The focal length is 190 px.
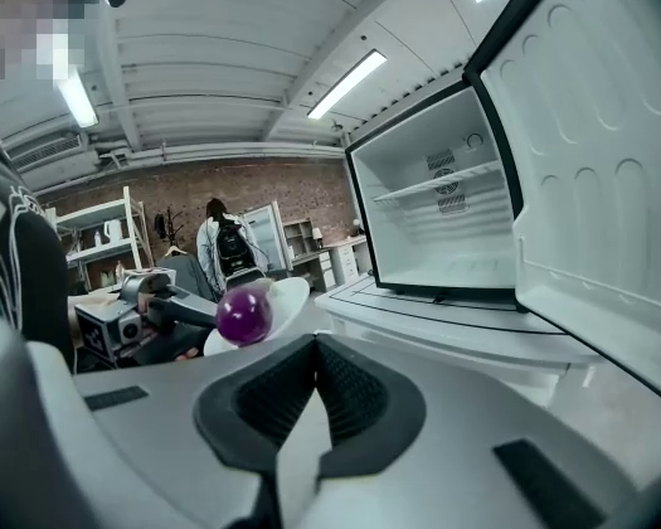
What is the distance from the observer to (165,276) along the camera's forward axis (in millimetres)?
219

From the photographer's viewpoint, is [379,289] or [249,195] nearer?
[379,289]

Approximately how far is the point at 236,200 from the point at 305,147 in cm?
160.6

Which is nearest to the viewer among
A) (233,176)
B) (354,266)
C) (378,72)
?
(378,72)

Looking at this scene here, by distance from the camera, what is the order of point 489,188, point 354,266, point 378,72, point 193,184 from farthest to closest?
point 354,266 > point 193,184 > point 378,72 > point 489,188

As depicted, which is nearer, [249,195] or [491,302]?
[491,302]

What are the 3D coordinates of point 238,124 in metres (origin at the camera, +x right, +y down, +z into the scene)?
(-1.422, -2.167, 2.288)

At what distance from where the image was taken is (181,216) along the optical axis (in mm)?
2248

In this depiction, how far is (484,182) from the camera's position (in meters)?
0.458

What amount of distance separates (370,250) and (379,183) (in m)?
0.236

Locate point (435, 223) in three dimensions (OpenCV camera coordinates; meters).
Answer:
(0.380, -0.141, 0.634)

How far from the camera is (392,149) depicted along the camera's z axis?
53.7 centimetres

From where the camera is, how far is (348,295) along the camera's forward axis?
2.421 ft

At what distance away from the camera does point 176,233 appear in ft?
6.620

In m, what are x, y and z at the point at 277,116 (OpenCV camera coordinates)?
(-0.760, -2.160, 2.233)

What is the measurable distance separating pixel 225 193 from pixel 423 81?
12.298 feet

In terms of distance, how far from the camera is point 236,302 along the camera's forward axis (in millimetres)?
138

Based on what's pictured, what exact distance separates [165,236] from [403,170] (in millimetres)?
2600

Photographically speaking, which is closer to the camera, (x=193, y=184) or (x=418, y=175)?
(x=418, y=175)

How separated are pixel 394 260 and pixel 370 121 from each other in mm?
3941

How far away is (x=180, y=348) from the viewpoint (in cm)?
18.2

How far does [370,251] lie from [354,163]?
0.294m

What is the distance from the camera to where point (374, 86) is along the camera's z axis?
2.175 meters
